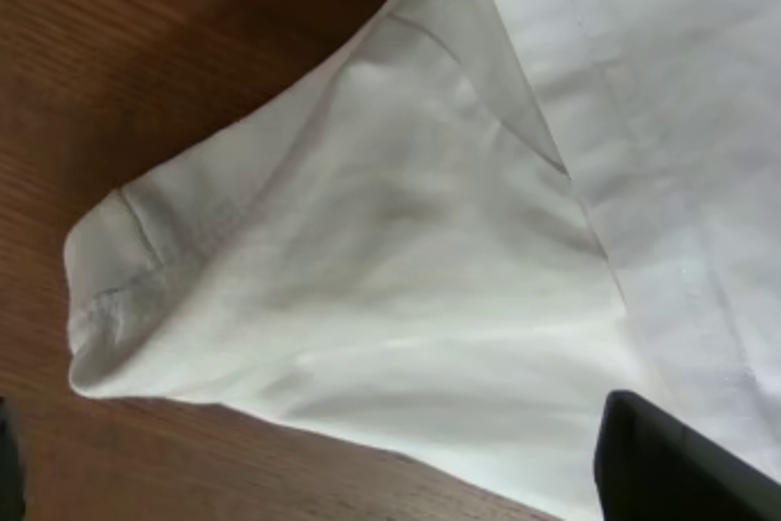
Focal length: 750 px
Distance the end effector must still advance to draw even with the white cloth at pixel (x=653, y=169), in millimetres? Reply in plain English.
Looking down the gripper's axis, the fingertips are behind the white cloth at pixel (x=653, y=169) by 82mm.

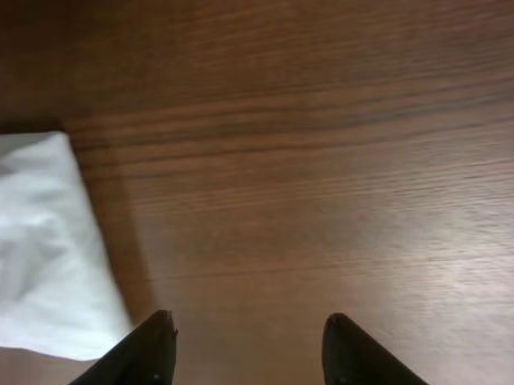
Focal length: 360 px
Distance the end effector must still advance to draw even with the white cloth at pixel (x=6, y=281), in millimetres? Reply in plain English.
Looking down the gripper's axis, the fingertips are behind the white cloth at pixel (x=6, y=281) by 109mm.

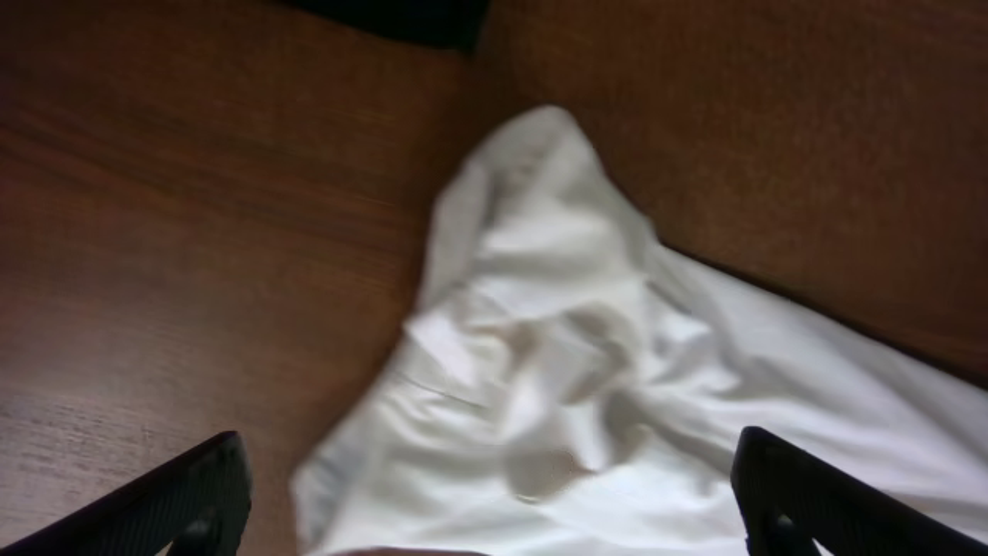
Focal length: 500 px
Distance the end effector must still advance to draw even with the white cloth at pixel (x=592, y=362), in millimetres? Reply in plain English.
Looking down the gripper's axis, the fingertips are behind the white cloth at pixel (x=592, y=362) by 136mm.

